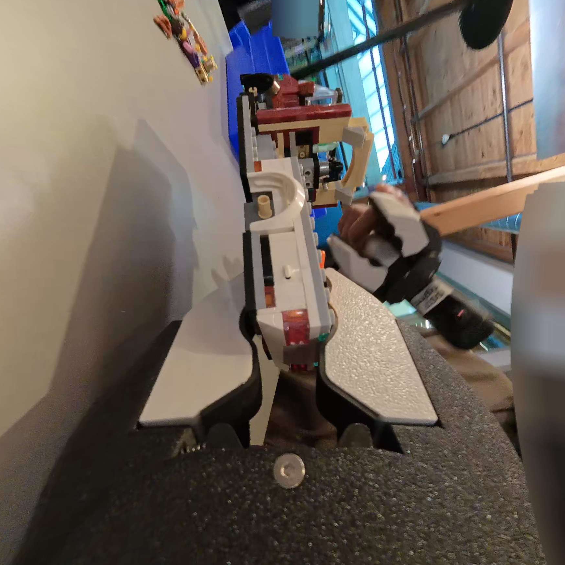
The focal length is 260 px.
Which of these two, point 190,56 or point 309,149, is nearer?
point 309,149

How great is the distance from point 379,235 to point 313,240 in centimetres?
20.7

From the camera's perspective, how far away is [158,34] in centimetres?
24.5

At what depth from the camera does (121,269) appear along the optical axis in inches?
5.01

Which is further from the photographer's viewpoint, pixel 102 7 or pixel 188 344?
pixel 102 7

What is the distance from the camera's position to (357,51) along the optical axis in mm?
1342

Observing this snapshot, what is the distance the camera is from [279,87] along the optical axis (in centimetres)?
15.4

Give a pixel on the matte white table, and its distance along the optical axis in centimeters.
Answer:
[62,182], 11.2 centimeters

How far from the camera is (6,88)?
0.10 meters

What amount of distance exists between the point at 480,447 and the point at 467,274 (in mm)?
4449

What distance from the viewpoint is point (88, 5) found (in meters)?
0.16

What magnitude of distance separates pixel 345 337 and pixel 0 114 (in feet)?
0.47

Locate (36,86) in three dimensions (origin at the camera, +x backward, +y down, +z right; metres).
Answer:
(-0.114, -0.080, -0.100)

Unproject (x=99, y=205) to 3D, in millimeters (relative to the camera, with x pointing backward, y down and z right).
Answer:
(-126, -35, -85)

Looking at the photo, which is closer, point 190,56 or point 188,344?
point 188,344

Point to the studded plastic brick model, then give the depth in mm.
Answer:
[282, 284], 86 mm

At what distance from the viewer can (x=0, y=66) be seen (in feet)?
0.34

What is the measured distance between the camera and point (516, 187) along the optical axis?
1.61 meters

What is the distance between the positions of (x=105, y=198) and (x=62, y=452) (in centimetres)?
10.7
